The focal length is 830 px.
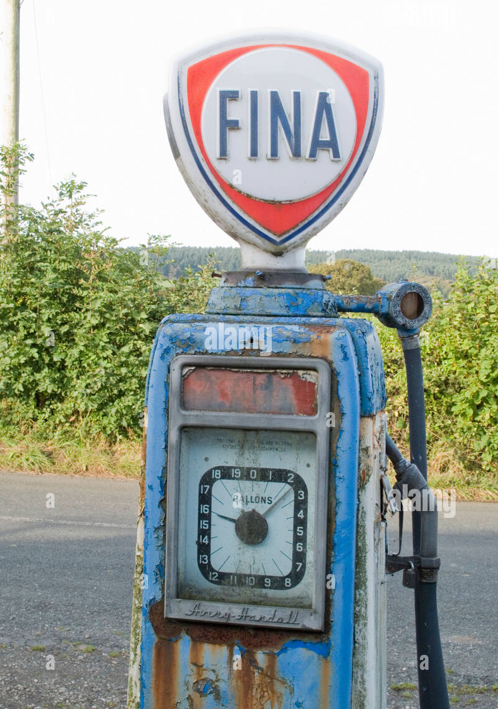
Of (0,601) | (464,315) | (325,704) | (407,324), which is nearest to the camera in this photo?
(325,704)

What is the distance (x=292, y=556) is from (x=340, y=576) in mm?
109

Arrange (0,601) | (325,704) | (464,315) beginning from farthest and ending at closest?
1. (464,315)
2. (0,601)
3. (325,704)

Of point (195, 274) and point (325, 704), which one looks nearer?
point (325, 704)

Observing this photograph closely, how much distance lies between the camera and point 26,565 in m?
5.09

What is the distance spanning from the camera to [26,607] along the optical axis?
14.6 ft

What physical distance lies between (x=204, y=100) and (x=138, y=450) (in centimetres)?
643

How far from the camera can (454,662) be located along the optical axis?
3897 mm

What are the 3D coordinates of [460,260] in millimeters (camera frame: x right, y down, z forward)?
(1909, -847, 7474)

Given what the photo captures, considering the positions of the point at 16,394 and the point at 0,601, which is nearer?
the point at 0,601

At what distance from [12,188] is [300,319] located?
7.37 m

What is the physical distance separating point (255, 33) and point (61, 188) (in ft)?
22.0

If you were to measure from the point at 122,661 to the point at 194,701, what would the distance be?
2.25 m

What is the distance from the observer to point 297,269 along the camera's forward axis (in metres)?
1.94

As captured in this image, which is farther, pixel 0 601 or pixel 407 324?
pixel 0 601

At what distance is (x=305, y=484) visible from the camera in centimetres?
173

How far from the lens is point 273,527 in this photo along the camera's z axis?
1.74m

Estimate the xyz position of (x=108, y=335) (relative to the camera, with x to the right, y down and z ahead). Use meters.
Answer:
(-1.37, -0.19, 8.04)

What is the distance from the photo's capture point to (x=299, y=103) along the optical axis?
1.87 meters

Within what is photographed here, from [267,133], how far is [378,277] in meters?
24.5

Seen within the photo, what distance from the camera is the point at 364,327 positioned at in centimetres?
183

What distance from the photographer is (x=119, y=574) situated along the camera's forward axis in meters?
4.98

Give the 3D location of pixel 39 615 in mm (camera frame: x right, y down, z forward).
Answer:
(-1108, 1386, 4330)
